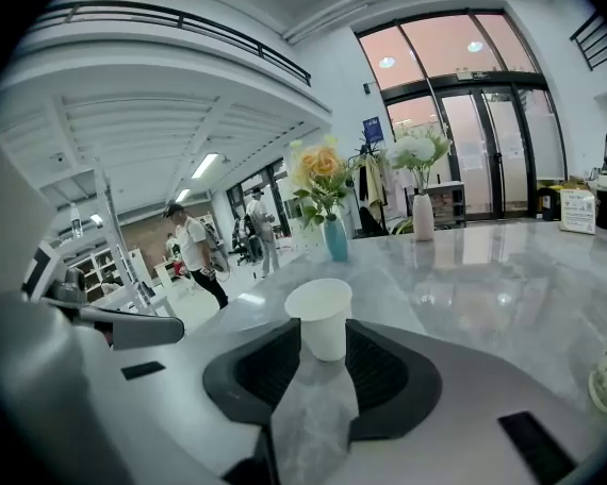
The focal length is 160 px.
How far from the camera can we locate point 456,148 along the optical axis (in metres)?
1.81

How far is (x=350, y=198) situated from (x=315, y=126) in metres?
1.62

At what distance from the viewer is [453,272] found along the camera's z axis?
0.702 ft

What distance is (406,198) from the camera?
2386 mm

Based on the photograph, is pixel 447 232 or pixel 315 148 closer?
pixel 315 148

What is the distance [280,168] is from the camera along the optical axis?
4.12 metres

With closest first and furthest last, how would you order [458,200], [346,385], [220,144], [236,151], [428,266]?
[346,385], [428,266], [458,200], [220,144], [236,151]

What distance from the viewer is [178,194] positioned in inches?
172.60

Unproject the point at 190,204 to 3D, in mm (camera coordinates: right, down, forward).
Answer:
(-3867, -1266, 4875)

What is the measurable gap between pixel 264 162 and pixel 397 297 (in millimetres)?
4468

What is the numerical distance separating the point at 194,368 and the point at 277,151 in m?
4.22

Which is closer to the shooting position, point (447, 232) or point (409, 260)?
point (409, 260)

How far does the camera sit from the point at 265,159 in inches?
152.95

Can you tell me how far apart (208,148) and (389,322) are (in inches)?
154.12

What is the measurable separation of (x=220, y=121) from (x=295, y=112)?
1212 mm

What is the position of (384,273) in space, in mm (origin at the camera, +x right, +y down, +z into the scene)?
(162, 64, 294)

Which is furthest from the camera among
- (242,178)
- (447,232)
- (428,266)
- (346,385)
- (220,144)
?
(242,178)

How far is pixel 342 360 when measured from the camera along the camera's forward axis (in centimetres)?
15.2

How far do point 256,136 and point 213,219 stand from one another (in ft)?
11.97

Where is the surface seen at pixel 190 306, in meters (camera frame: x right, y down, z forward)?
(-2.195, 1.220, 2.674)

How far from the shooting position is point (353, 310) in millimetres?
228

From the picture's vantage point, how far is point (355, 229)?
124.49 inches

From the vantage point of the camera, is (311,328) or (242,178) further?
(242,178)
